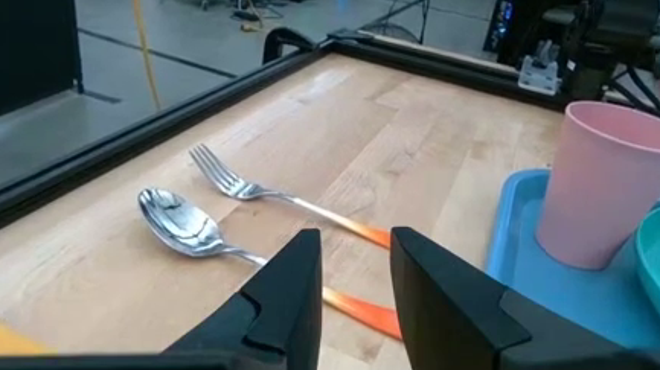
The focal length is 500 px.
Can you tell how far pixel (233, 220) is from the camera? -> 37.1cm
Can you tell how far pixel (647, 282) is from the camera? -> 33.3cm
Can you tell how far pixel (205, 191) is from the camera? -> 39.9cm
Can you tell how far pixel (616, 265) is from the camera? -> 39.4cm
